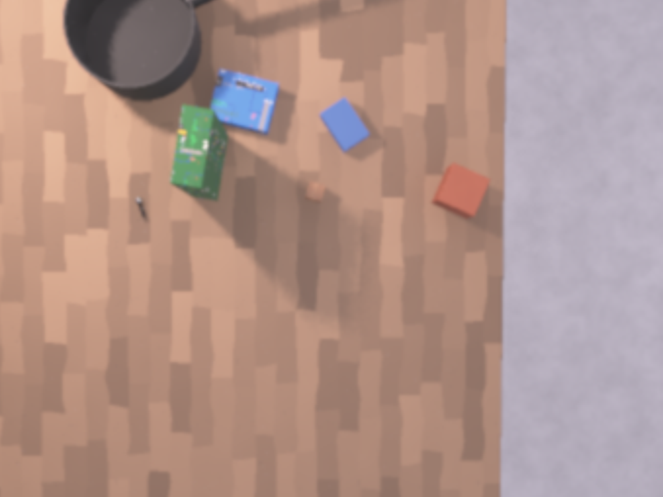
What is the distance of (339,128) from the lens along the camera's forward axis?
43.57 inches

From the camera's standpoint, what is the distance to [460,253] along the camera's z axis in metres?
1.130

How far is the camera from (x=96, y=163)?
111.6cm

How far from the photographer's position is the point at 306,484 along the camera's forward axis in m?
1.114

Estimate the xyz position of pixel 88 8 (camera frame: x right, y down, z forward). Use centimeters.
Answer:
(-33.5, -32.9, 109.8)

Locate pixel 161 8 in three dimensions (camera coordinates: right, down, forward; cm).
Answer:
(-23.9, -33.6, 112.1)

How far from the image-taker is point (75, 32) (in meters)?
1.068

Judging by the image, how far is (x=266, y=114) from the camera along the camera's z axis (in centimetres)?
109.7

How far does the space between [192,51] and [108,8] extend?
15.9 centimetres

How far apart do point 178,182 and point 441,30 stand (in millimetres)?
453

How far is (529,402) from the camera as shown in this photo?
182.8 cm

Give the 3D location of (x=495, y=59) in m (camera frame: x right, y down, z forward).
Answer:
(0.233, -0.267, 1.139)

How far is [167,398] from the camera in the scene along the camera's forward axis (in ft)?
3.644

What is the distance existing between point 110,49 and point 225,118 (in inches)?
7.63

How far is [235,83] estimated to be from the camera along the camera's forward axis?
1097 mm
